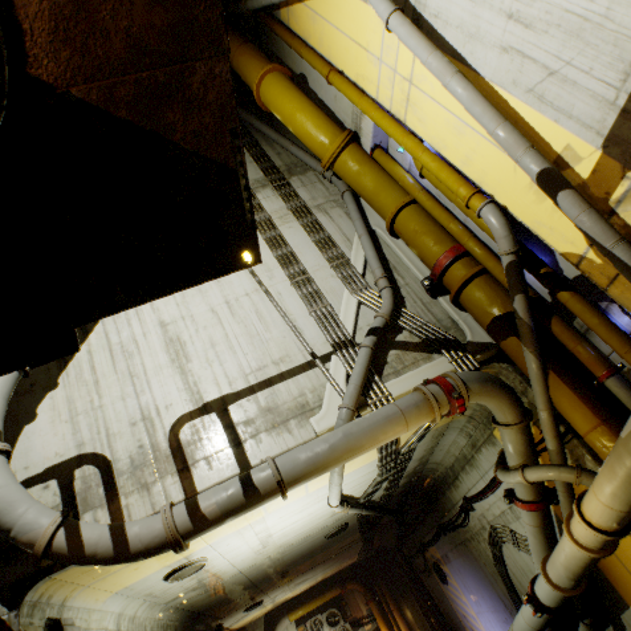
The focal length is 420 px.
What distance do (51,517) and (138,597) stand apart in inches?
168

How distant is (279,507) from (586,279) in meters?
6.50

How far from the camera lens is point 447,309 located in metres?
8.07

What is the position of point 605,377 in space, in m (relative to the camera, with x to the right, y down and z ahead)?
(3.95, 0.86, 5.69)

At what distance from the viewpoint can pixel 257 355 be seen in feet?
24.7

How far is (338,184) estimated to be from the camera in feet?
33.3

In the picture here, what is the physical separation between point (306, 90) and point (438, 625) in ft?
65.3

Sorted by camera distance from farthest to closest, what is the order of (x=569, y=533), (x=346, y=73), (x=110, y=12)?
(x=346, y=73)
(x=569, y=533)
(x=110, y=12)

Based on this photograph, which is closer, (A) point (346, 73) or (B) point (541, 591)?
(B) point (541, 591)

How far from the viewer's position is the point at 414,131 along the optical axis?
7.70 m

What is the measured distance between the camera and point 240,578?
11.1 metres

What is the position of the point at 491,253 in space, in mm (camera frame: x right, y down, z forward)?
(2940, -1003, 7176)

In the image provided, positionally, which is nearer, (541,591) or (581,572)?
(581,572)

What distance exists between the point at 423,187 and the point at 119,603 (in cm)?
997

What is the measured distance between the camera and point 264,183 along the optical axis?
10.8m

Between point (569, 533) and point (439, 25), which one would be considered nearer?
point (569, 533)

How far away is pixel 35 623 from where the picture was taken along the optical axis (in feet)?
17.8

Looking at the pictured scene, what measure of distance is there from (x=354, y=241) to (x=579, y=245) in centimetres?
462

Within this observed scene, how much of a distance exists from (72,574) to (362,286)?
260 inches

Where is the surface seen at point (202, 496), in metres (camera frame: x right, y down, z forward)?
(-1.51, 2.42, 5.47)

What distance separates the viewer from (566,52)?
4.84 meters

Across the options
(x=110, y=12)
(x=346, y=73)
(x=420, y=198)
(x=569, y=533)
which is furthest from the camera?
(x=346, y=73)

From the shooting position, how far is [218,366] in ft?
24.3
